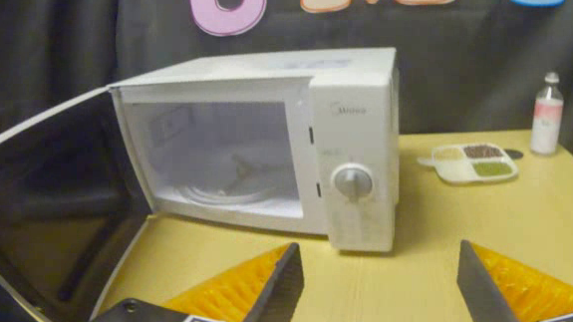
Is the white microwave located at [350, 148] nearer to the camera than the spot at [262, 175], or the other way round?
the white microwave located at [350, 148]
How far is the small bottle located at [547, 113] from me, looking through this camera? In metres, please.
about 0.488 m
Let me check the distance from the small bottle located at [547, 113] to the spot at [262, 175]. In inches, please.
about 23.5 in
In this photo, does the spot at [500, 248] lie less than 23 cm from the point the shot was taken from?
no
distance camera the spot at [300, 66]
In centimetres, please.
about 40.9 cm
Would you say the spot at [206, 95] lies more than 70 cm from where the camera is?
no
